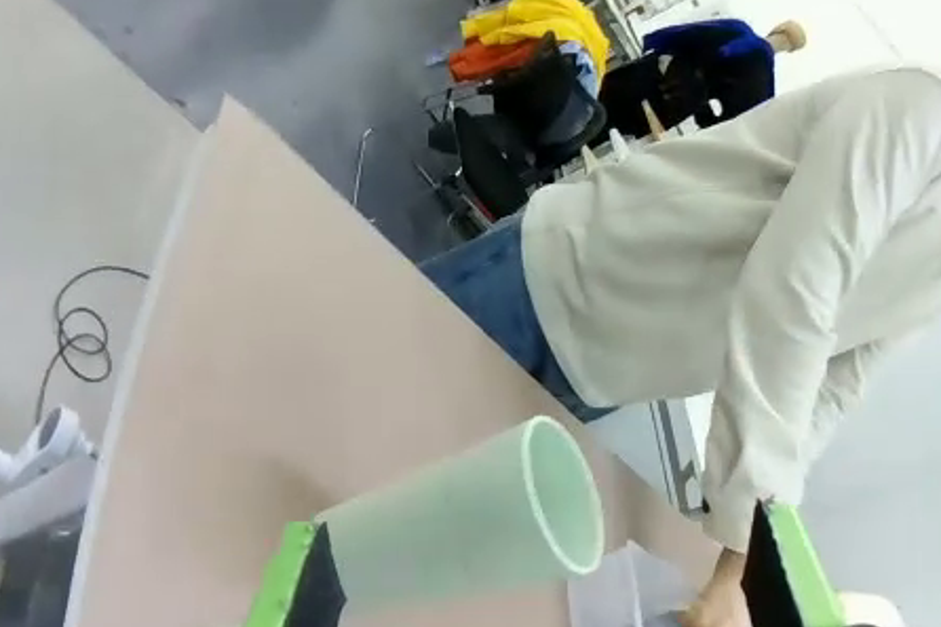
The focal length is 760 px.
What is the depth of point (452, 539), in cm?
38.5
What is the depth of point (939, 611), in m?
3.104
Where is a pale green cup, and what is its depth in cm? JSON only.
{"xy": [505, 516], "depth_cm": 37.0}
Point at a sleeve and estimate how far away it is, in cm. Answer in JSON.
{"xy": [874, 148], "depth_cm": 67.1}
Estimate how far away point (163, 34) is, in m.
1.866
